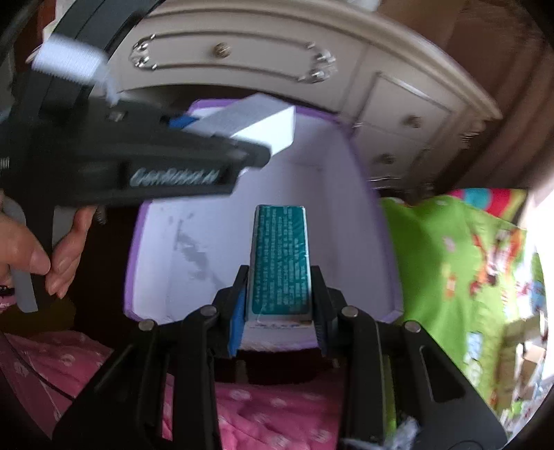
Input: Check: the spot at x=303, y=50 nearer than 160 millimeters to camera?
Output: No.
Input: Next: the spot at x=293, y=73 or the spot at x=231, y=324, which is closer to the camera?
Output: The spot at x=231, y=324.
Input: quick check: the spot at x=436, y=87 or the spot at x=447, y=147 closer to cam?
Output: The spot at x=436, y=87.
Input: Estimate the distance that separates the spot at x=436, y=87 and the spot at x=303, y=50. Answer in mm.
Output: Approx. 250 millimeters.
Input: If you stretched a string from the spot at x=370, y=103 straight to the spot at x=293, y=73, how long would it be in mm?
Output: Approx. 150 millimeters.
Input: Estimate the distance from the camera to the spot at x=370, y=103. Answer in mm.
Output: Approx. 327 millimeters.
